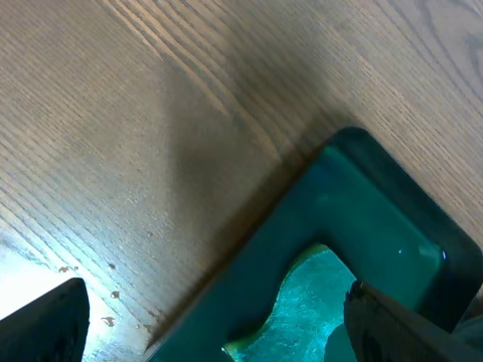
the green sponge near (292, 336) offset left or right: 58 millimetres to the right.
